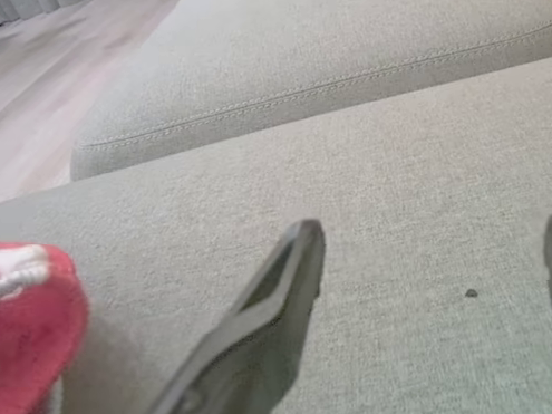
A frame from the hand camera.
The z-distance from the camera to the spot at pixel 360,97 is 512 millimetres.
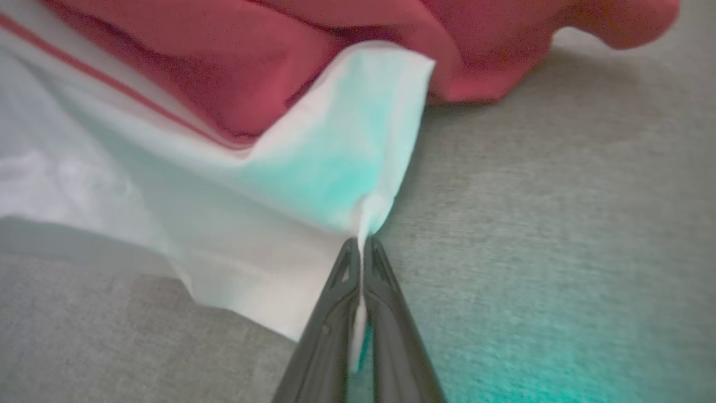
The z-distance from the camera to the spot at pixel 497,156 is 109 millimetres.
